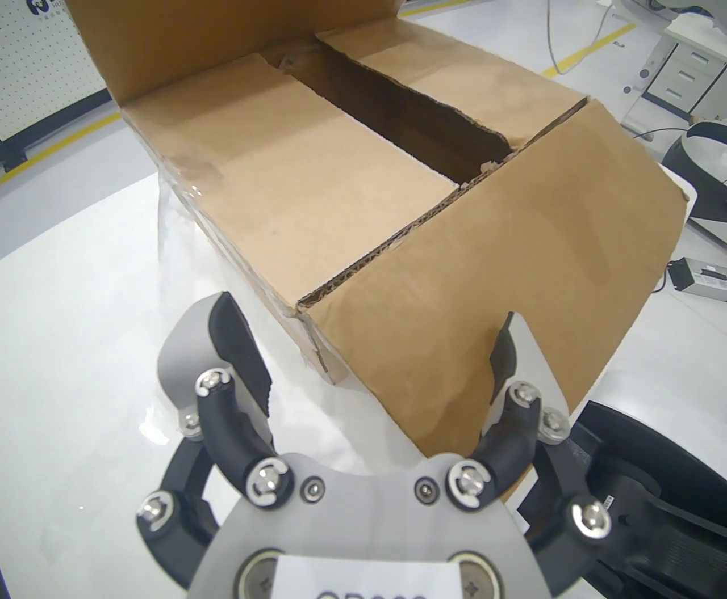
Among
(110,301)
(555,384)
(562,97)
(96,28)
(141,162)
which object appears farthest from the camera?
(141,162)

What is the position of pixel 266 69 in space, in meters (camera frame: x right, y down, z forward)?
(-0.087, -0.193, 0.217)

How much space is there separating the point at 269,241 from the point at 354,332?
0.065 meters

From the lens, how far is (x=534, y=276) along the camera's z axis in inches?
5.81

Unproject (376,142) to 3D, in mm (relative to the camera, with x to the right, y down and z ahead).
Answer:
(5, -101, 173)

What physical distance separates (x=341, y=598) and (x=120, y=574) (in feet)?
0.960

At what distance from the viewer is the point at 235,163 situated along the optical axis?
0.536ft

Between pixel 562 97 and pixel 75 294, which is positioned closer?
pixel 562 97

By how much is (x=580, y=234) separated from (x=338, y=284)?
154 mm

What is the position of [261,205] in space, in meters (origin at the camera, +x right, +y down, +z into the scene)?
(-0.059, -0.052, 0.148)

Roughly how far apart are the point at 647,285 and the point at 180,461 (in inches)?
10.29

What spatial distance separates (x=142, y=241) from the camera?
327mm

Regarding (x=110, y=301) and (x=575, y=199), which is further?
(x=110, y=301)

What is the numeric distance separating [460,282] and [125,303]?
351 mm

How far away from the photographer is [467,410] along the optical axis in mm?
123

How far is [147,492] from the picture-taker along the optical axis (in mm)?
212

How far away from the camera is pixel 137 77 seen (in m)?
0.191

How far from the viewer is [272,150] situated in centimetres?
16.9

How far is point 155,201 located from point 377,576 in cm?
46.9

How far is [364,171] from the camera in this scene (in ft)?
0.528

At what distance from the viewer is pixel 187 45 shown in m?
0.195

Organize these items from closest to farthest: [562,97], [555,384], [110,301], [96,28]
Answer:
[555,384], [96,28], [562,97], [110,301]
